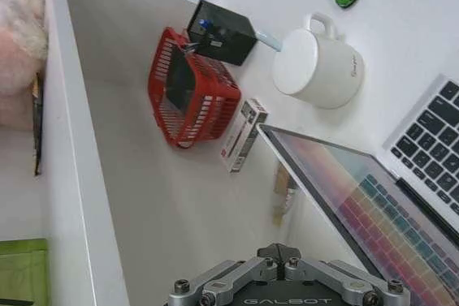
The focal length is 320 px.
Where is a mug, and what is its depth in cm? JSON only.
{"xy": [318, 66], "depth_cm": 38.8}
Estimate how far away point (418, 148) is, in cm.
37.1
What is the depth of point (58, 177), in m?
0.302
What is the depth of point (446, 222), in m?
0.343
